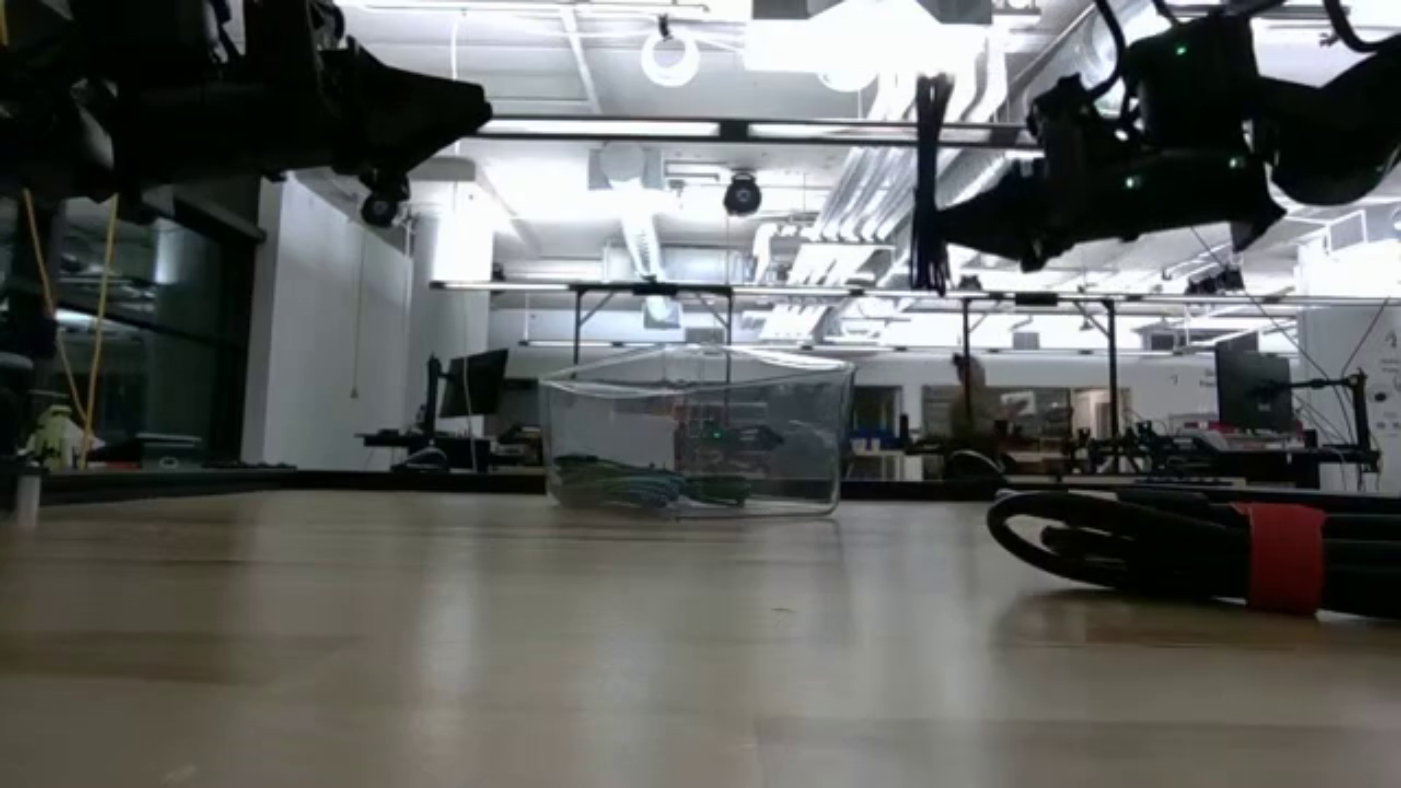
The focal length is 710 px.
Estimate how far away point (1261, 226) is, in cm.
45.6
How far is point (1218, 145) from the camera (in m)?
0.46
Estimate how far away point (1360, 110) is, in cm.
40.9
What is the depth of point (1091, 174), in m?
0.48
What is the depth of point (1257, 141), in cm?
48.1
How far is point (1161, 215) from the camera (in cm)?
47.9
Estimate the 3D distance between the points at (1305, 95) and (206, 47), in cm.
65.9
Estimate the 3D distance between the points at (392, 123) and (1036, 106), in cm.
42.9
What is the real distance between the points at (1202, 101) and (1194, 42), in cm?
4.2
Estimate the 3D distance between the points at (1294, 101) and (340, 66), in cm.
56.0
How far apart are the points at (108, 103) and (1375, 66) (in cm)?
75.2
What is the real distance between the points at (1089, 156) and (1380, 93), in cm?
14.8
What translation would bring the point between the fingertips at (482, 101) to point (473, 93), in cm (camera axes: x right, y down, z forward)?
-0.1, 0.1, -1.5
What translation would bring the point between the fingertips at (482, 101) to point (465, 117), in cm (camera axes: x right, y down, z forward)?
-1.4, 0.7, 0.8
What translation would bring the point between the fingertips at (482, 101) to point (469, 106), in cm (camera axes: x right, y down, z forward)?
-0.3, 0.9, -1.6
